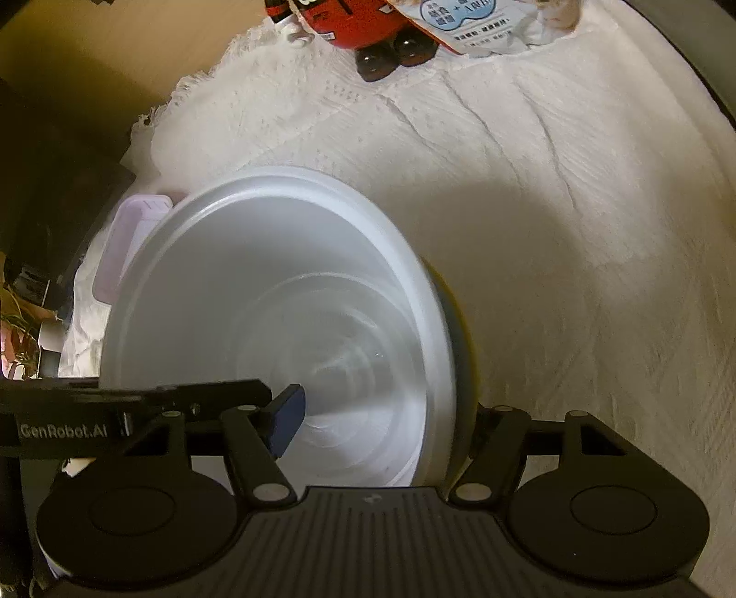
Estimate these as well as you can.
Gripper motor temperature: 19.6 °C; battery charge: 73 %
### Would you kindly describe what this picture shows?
A black gripper is positioned at a large white bowl on a pale cloth, with a small lilac tray to the left and part of a red figurine and a printed packet at the top.

### I need to know which is nearer the camera, the white bowl near x=258, y=322 or the point at x=259, y=120.
The white bowl near x=258, y=322.

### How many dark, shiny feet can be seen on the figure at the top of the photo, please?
Two dark, shiny feet can be seen on the figure.

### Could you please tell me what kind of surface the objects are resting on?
The objects are resting on a surface covered with a wrinkled, off-white textured cloth.

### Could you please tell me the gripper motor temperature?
The gripper motor temperature is 19.6 °C.

### how far is the pale lilac tray near x=123, y=248 from the white bowl near x=258, y=322 in real life
Answer in cm. Roughly is fine.
Approximately 44 centimeters.

